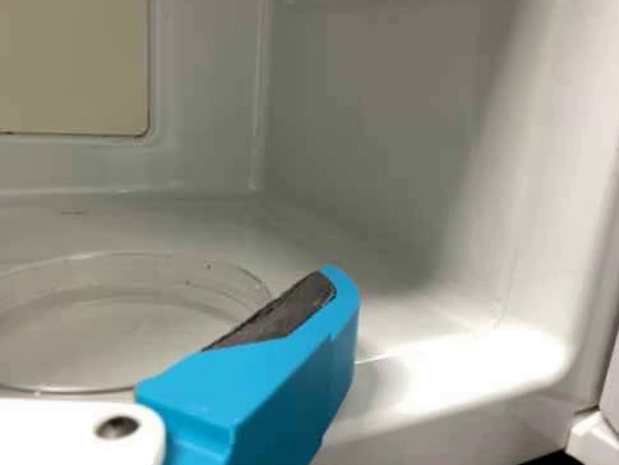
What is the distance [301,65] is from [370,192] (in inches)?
4.06

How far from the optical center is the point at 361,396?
0.586 feet

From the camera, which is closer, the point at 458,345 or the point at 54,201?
the point at 458,345

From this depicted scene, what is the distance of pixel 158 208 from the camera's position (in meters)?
0.373

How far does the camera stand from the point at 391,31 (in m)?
0.281

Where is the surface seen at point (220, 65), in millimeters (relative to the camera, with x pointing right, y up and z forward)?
(-59, 110, 378)

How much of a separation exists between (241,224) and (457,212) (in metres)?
0.148

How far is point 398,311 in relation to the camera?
245 mm

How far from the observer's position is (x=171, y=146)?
38.5 centimetres

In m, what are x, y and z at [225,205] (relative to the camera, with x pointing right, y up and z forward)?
(-0.057, 0.019, 0.390)

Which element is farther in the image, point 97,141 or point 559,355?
point 97,141

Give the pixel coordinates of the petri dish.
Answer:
(97, 326)

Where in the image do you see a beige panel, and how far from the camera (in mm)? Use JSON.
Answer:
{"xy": [60, 24], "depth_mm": 333}

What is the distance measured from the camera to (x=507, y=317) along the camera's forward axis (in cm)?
22.6

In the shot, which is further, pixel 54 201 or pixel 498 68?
pixel 54 201

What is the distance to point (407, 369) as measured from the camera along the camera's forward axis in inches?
7.74

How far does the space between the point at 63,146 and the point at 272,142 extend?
135 mm

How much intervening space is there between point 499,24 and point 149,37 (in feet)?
0.727

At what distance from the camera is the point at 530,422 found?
0.665 feet
